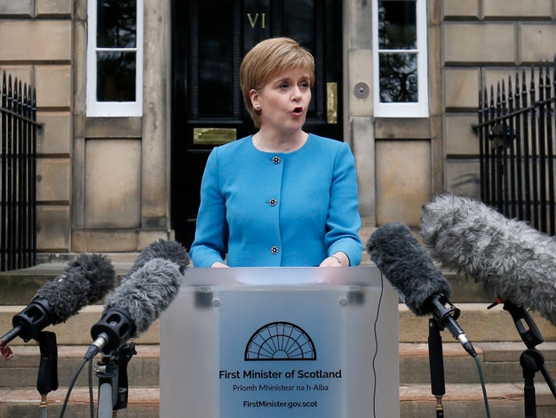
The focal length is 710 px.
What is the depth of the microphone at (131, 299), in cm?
171.0
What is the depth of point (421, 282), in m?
1.872
